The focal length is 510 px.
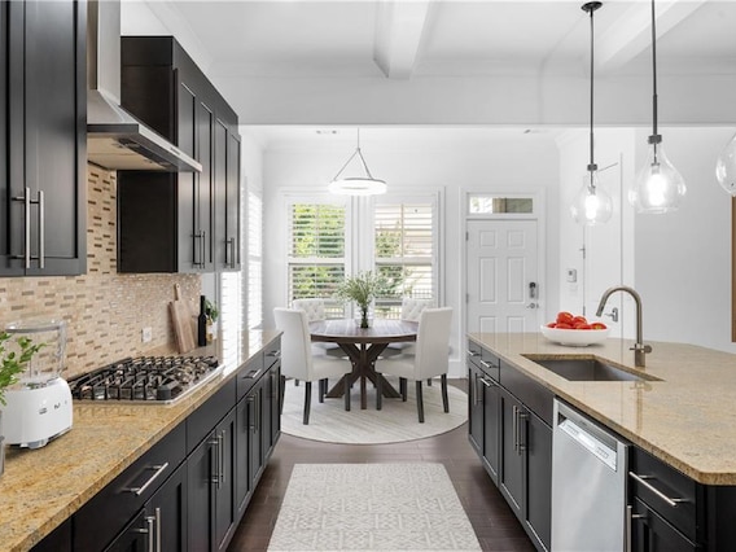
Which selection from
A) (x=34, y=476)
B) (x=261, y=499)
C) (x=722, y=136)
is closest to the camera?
(x=34, y=476)

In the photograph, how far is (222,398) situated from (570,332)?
201 cm

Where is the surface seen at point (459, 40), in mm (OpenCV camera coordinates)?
(621, -1603, 3476)

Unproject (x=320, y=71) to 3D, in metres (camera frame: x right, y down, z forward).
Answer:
(-0.36, -1.56, 3.88)

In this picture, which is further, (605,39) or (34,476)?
(605,39)

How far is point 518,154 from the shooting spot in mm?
6333

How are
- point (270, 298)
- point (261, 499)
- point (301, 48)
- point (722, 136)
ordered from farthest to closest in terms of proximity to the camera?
point (270, 298) → point (722, 136) → point (301, 48) → point (261, 499)

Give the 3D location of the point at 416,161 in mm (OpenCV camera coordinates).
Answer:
(602, -1427, 6334)

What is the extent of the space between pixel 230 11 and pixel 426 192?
366cm

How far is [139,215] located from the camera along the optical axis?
8.01 feet

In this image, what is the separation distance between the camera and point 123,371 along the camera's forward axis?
7.07ft

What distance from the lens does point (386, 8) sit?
2938 mm

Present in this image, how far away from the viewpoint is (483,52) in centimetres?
367

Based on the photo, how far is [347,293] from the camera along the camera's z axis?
199 inches

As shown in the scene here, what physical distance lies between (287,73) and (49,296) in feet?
8.60

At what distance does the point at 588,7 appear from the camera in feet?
9.76

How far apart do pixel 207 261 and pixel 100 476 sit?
1833 mm

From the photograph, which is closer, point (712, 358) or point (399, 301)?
point (712, 358)

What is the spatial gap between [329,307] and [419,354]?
6.13ft

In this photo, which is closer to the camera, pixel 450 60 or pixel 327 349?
pixel 450 60

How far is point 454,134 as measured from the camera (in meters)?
5.73

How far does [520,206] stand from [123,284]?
505 cm

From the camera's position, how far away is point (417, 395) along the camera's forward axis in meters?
4.47
